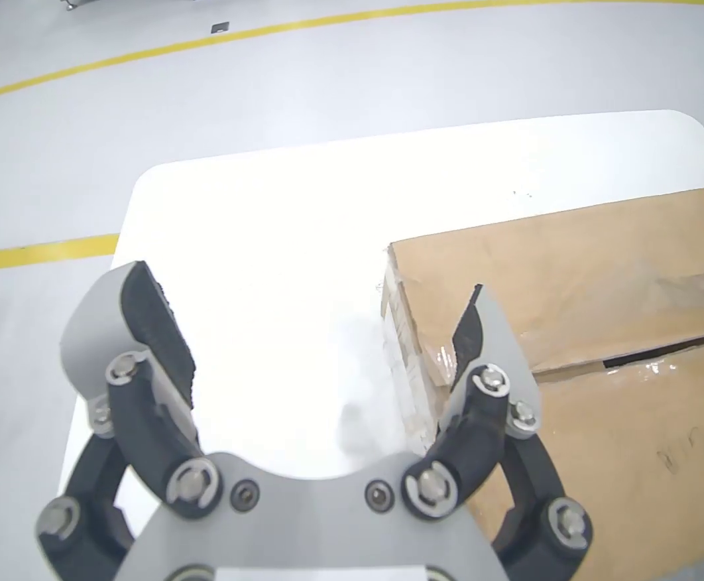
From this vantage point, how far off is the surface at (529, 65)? 1534 mm
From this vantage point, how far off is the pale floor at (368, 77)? 1515 mm
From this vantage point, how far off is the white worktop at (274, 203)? 481 mm
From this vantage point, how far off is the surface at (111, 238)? 1171 mm
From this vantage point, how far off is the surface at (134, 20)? 1826 mm
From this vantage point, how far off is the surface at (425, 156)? 507 mm
